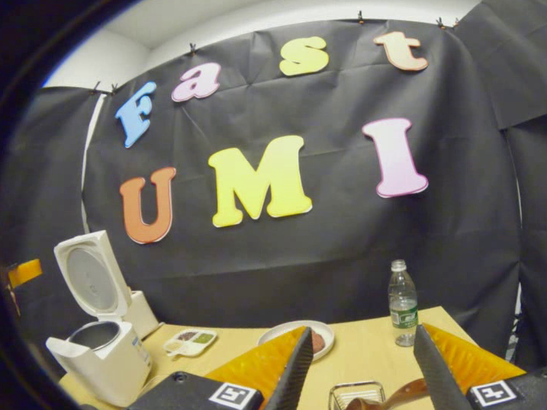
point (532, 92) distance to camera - 361 millimeters.
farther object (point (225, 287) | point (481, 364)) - Point (225, 287).
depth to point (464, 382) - 48 millimeters.
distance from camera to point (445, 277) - 637 millimeters.
